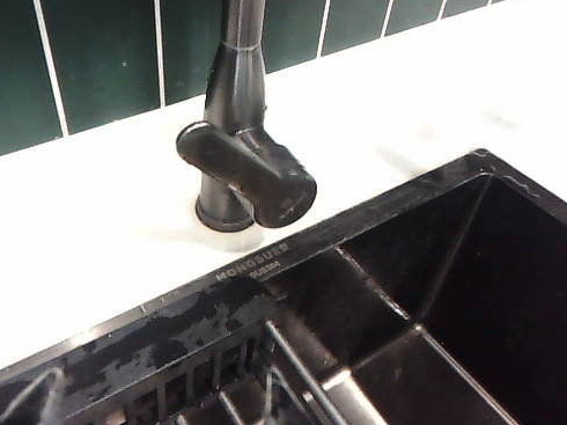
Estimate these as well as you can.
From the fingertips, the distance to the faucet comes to 8 in.
